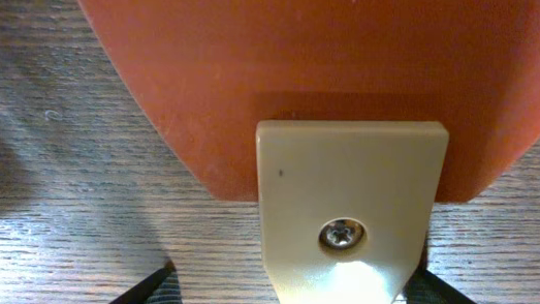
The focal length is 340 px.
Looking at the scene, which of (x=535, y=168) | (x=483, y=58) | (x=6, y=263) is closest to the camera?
(x=483, y=58)

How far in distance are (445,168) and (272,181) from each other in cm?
3.3

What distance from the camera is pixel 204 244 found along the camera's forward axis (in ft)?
0.300

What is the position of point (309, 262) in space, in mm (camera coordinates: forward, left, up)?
(70, -8, -23)

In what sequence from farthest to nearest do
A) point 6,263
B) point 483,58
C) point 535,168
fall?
point 6,263, point 535,168, point 483,58

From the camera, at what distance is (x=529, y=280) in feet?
0.294

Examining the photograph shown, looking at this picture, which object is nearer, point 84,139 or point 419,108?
point 419,108

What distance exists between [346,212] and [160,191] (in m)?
0.047

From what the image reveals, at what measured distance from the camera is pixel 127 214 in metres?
0.089

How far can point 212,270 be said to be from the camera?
0.095m

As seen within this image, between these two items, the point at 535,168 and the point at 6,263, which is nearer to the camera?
the point at 535,168

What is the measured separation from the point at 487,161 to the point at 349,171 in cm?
2.7

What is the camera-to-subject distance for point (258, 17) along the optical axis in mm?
53

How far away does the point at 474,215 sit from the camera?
0.082 m

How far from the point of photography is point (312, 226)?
65 mm

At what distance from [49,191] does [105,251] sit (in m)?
0.022

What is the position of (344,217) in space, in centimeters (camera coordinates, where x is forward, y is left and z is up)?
(6.4, -1.5, -1.3)

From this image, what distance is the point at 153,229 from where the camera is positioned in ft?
0.296

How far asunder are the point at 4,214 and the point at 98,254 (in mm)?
26

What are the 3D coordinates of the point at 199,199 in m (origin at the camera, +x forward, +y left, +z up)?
(0.085, 0.018, -0.012)

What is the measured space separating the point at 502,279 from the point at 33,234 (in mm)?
132

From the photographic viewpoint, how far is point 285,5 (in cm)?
5.2

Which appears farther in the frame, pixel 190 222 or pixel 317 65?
pixel 190 222
